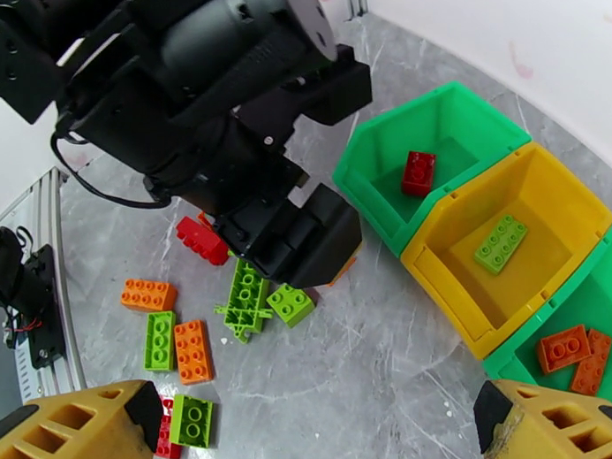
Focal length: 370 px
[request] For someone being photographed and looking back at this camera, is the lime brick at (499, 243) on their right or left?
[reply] Left
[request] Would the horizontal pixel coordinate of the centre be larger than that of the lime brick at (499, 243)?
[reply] No
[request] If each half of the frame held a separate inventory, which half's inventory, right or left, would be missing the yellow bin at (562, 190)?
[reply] Left
